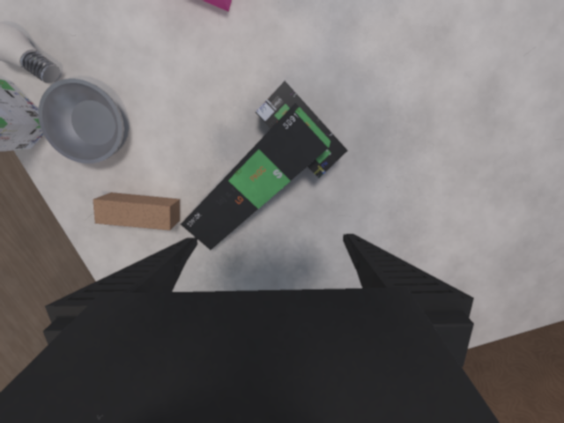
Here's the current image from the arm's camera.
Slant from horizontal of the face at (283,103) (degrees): 0
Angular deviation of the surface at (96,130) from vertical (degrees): 90
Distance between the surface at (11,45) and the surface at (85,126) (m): 0.10
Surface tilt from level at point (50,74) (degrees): 90
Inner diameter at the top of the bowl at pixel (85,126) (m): 0.09
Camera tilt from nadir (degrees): 16
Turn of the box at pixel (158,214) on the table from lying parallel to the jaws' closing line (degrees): 8
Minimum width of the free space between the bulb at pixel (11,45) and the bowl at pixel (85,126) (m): 0.01
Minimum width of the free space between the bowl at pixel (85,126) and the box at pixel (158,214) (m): 0.04
